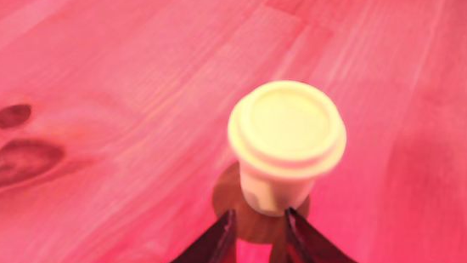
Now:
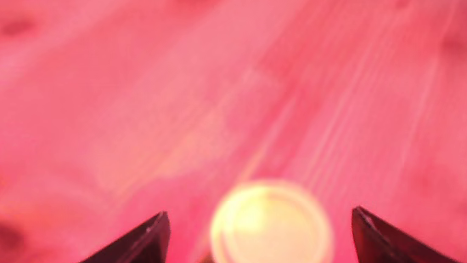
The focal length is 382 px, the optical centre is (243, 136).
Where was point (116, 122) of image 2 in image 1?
[138, 54]
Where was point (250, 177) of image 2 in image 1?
hidden
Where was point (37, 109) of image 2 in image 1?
[63, 45]
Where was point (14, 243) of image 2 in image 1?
[52, 154]
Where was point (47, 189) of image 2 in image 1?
[79, 110]
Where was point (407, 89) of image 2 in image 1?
[418, 18]
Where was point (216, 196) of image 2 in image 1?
hidden
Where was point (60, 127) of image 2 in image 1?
[86, 59]
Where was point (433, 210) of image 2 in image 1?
[447, 119]
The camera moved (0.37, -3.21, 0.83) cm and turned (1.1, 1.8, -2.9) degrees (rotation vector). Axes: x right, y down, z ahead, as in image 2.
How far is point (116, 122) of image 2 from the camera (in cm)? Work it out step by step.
Same point in image 1: (138, 54)
Lens distortion: small
Without the rotation = (138, 54) rotated by (-1.1, -1.8, 2.9) degrees = (130, 55)
Disparity in y = 55 - 122 = -67 px
Pixels from centre = 55 - 136 = -81 px
Depth = (focal length * move down - pixels from centre * move ahead) / disparity = (382 * (-3.21) - (-81) * 0.83) / (-67) = (-1226.22 - (-67.23)) / (-67) = -1158.99 / (-67) = 17.3 cm
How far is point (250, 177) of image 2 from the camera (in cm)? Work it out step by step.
Same point in image 1: hidden, so can't triangulate
Estimated depth ~ 16.7 cm
